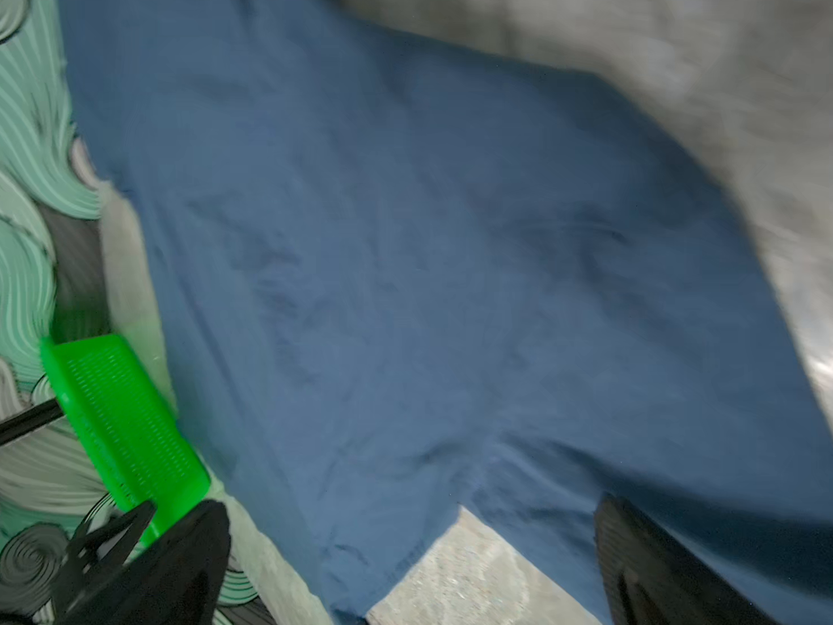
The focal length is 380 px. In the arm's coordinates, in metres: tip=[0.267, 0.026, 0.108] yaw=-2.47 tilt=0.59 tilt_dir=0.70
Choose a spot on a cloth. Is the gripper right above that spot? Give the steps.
Cloth: pixel (467, 301)
Where the gripper would land: (536, 328)
Offset right in the picture ≈ -0.033 m
Offset up in the picture ≈ 0.003 m
Picture right, in the arm's axes = (cos(yaw), sin(yaw)) = (cos(-2.47), sin(-2.47)) = (-0.783, -0.622)
Picture up, in the arm's axes = (-sin(yaw), cos(yaw)) = (0.622, -0.783)
Move = offset right * picture right + offset up * picture up = -0.033 * (-0.783, -0.622) + 0.003 * (0.622, -0.783) = (0.028, 0.018) m
Goal = tip + move = (0.267, 0.026) + (0.028, 0.018) = (0.295, 0.044) m
Length of the move = sqrt(0.028^2 + 0.018^2) = 0.033 m
Lined up (within 0.02 m)? 0.033 >= 0.02, so no
